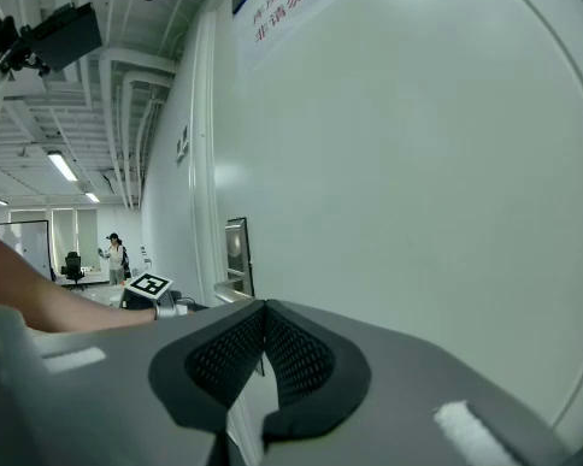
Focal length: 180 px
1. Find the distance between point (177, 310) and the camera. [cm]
The z-distance from the camera to point (177, 310) is 25.9 cm.
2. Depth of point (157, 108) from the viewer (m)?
From the lens, point (157, 108) is about 1.145 m away.
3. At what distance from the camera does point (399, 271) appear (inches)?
In camera coordinates, point (399, 271) has a depth of 6.1 in.
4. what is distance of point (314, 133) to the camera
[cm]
Relative to the camera, point (314, 133) sits at a depth of 19.8 cm.
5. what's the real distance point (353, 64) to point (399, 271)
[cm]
The distance separating point (353, 64) and point (399, 271) is roughly 21.4 cm.
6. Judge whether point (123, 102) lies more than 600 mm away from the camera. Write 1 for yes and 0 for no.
1
